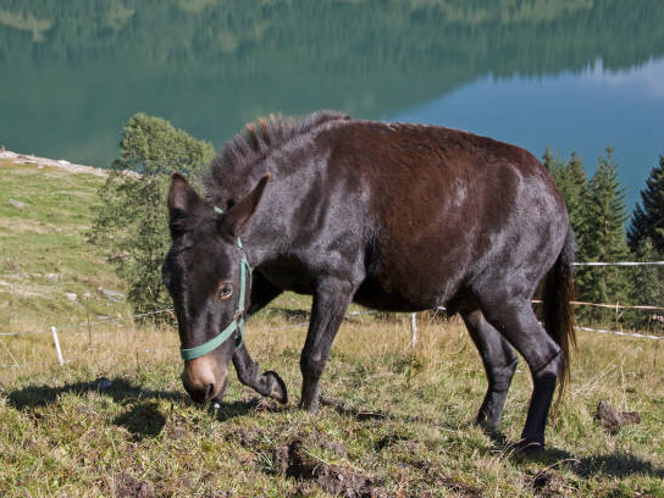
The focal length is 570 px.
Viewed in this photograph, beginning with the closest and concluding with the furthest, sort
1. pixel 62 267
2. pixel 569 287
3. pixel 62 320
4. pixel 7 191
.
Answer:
1. pixel 569 287
2. pixel 62 320
3. pixel 62 267
4. pixel 7 191

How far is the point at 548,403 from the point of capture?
460cm

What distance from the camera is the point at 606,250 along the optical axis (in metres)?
54.5

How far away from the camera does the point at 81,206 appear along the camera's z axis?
48757 millimetres

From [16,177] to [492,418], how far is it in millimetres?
63343

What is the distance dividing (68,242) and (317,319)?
3786 cm

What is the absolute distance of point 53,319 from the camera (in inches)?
927

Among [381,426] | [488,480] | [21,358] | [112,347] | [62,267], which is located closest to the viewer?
[488,480]

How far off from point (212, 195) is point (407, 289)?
1.65 m

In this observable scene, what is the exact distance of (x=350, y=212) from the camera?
4.26m

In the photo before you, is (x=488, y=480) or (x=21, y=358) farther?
(x=21, y=358)

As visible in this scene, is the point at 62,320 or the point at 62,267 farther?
the point at 62,267

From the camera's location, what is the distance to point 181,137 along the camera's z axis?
28727 mm

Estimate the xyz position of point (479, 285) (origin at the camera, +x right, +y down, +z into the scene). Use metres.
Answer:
(1.18, 0.29, 4.60)

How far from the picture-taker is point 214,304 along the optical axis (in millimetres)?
3583

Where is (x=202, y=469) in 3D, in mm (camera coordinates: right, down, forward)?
(-749, 1270, 3330)

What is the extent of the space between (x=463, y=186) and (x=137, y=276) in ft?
76.8

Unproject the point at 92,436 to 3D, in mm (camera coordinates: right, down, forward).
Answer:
(-1519, 1187, 3672)

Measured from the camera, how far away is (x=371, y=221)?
4.33 metres

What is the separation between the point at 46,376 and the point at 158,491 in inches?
126

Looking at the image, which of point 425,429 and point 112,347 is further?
point 112,347

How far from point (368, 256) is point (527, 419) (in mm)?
1856

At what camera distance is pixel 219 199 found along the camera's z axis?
13.2 ft
